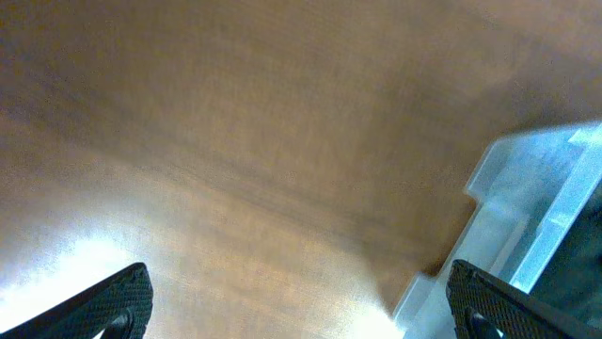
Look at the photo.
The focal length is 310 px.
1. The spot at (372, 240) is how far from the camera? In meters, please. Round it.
0.33 m.
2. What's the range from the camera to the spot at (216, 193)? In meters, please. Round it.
0.32 m.
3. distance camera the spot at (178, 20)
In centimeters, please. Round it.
30 cm.
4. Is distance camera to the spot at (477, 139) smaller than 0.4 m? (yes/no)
Yes.
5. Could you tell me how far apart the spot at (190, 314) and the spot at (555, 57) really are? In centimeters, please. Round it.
47 cm.
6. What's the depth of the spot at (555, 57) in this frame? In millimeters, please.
310 mm.
